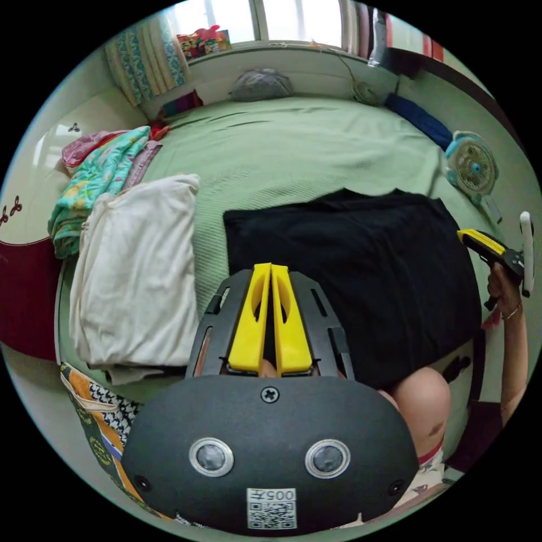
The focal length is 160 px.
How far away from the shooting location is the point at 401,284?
27.5 centimetres

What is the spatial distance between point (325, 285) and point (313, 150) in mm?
442

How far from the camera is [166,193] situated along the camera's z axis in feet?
0.767

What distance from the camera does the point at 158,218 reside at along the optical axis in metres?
0.227

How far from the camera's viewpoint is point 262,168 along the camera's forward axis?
38.1cm

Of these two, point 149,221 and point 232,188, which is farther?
point 232,188

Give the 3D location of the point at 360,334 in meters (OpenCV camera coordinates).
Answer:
(0.161, 0.107, 0.257)

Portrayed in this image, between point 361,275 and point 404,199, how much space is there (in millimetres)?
278

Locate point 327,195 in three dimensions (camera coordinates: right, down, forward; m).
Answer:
(0.130, -0.195, 0.339)

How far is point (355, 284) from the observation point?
282 millimetres

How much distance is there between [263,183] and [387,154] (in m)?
0.518

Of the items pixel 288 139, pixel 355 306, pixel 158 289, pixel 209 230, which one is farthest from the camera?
pixel 288 139

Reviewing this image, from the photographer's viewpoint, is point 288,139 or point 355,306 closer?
point 355,306

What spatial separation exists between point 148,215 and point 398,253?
0.520 m

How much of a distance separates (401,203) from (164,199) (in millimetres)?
557

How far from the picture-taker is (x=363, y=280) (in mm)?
285

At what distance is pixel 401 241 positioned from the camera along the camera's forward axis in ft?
0.971

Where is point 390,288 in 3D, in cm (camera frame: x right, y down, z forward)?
(24.4, 2.4, 27.6)

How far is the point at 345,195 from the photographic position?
0.340 meters

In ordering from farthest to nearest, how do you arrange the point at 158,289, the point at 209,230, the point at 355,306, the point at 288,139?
the point at 288,139 > the point at 209,230 > the point at 355,306 > the point at 158,289

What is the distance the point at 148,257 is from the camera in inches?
8.44

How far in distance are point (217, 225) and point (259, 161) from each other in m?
0.251

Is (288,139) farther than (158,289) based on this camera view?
Yes
